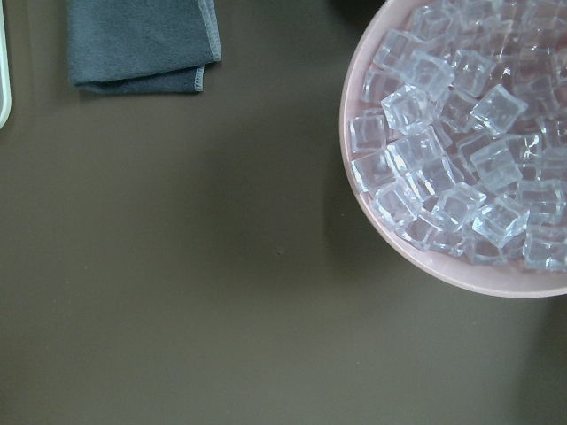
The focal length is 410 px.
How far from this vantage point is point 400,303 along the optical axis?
0.339m

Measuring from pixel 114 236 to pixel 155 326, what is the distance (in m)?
0.089

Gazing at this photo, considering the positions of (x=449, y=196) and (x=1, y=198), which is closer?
(x=449, y=196)

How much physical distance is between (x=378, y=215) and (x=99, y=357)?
29.7cm

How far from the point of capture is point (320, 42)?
331mm

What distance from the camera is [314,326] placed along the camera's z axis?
351mm

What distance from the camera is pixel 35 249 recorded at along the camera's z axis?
381mm

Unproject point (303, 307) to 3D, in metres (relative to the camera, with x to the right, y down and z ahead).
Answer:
(0.016, 0.083, 0.351)

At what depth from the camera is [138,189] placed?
0.362m

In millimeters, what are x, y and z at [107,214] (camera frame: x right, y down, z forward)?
(-159, 3, 368)

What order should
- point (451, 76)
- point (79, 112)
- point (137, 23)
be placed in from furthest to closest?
1. point (79, 112)
2. point (137, 23)
3. point (451, 76)

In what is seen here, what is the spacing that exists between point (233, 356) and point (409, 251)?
19.7cm

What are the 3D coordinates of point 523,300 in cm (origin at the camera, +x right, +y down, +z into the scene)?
(19.1, 7.2, 32.7)

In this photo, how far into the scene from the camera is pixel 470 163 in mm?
269

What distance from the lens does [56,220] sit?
376mm

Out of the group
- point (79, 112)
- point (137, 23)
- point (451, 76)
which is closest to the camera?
point (451, 76)

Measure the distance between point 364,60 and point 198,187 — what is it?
0.581ft

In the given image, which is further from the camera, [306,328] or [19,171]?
[19,171]

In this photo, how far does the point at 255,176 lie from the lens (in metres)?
0.347

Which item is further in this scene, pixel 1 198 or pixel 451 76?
pixel 1 198

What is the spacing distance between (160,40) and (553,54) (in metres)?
0.290

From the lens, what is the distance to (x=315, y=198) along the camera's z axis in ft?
1.122

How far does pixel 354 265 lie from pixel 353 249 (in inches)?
0.53
